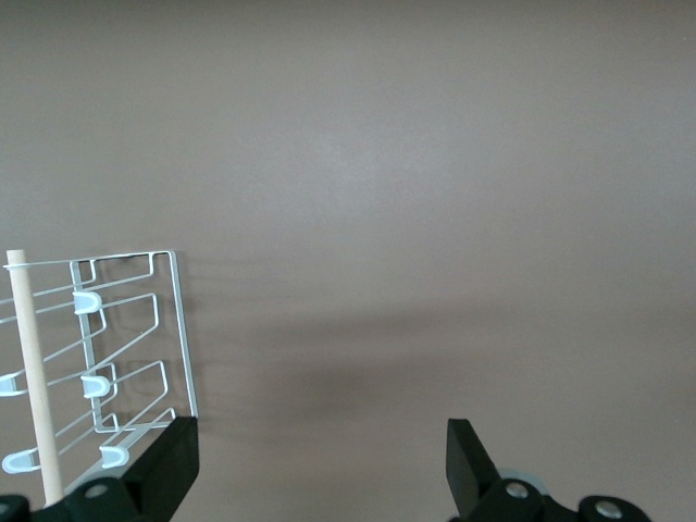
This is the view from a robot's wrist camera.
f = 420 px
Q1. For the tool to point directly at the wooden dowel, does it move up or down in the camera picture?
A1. up

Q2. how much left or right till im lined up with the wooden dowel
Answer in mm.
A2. left 248

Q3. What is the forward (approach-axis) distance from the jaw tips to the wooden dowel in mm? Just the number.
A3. 167

